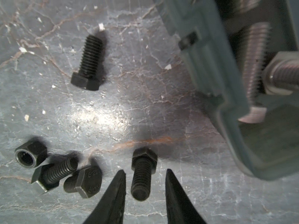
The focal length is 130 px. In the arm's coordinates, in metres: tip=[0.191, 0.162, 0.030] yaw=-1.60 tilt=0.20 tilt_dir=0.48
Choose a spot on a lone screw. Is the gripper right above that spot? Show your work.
Lone screw: pixel (88, 61)
Spot straight below the gripper: (144, 179)
Gap right in the picture ≈ -0.037 m
Gap up in the picture ≈ 0.079 m
Picture right, in the arm's axes = (cos(yaw), sin(yaw)) = (cos(-1.60), sin(-1.60)) = (-0.029, -1.000)
Picture up, in the arm's axes = (-sin(yaw), cos(yaw)) = (1.000, -0.029)
Move = gap right × picture right + gap up × picture up = -0.037 × (-0.029, -1.000) + 0.079 × (1.000, -0.029) = (0.080, 0.035) m
New position = tip + move = (0.191, 0.162) + (0.080, 0.035) = (0.271, 0.197) m
Length of the move = √(0.080² + 0.035²) = 0.087 m
Lined up (within 0.02 m)? 0.087 ≥ 0.02, so no
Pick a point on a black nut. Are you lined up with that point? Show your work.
Black nut: pixel (29, 154)
Spot straight below the gripper: (144, 179)
Gap right in the picture ≈ -0.102 m
Gap up in the picture ≈ 0.007 m
Picture right, in the arm's axes = (cos(yaw), sin(yaw)) = (cos(-1.60), sin(-1.60)) = (-0.029, -1.000)
Picture up, in the arm's axes = (-sin(yaw), cos(yaw)) = (1.000, -0.029)
Move = gap right × picture right + gap up × picture up = -0.102 × (-0.029, -1.000) + 0.007 × (1.000, -0.029) = (0.010, 0.102) m
New position = tip + move = (0.191, 0.162) + (0.010, 0.102) = (0.201, 0.264) m
Length of the move = √(0.010² + 0.102²) = 0.102 m
Lined up (within 0.02 m)? 0.102 ≥ 0.02, so no
